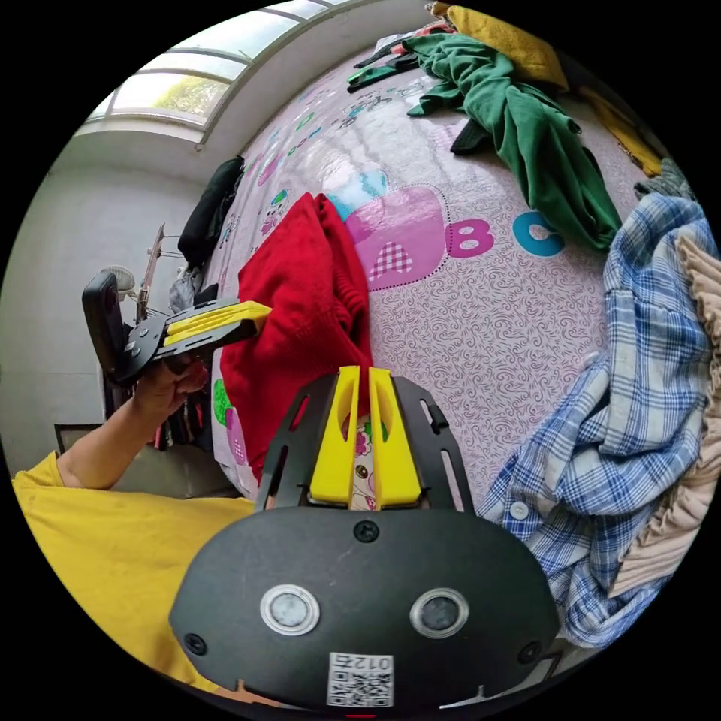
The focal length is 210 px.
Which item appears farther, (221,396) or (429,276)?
(221,396)

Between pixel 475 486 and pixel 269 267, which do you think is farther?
pixel 269 267

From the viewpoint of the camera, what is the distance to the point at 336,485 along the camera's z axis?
6.2cm

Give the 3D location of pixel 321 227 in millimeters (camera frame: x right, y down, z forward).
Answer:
(-46, -173, 225)

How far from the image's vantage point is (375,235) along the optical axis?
225 mm

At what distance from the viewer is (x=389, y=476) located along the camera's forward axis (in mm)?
64

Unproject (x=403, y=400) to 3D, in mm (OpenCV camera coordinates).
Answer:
(21, 15, 94)

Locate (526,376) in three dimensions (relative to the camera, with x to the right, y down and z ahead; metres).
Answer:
(0.131, 0.006, 0.134)

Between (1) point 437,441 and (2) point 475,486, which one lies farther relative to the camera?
(2) point 475,486

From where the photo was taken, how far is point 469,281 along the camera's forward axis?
0.163 metres

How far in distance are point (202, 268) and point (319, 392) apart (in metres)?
1.446

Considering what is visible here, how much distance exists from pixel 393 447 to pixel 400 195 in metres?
0.274

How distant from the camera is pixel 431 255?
0.184 metres

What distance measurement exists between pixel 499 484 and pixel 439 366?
4.45 inches

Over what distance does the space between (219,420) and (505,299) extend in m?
0.694

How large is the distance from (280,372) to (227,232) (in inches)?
36.09

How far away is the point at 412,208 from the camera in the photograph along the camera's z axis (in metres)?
0.195

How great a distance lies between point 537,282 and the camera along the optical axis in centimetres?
12.6

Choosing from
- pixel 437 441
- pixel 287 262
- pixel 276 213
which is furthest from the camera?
pixel 276 213

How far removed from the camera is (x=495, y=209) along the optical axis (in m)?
0.141

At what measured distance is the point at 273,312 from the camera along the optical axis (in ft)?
0.703

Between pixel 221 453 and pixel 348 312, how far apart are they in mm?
609

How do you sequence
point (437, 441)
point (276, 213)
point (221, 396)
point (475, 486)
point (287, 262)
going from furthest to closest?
point (221, 396)
point (276, 213)
point (287, 262)
point (475, 486)
point (437, 441)
